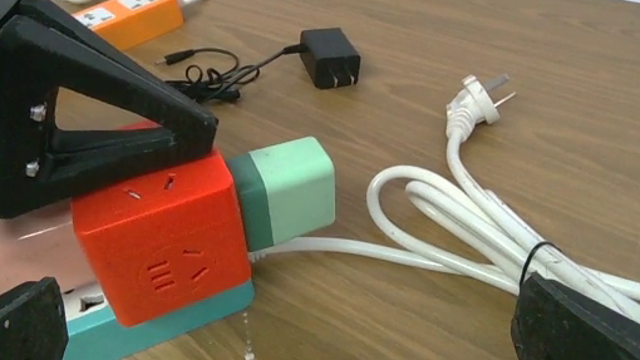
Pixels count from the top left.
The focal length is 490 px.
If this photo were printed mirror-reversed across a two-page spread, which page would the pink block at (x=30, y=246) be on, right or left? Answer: Right
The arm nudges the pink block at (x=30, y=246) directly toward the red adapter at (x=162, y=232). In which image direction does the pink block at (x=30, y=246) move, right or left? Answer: Right
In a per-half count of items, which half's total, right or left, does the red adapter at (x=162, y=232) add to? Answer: Left
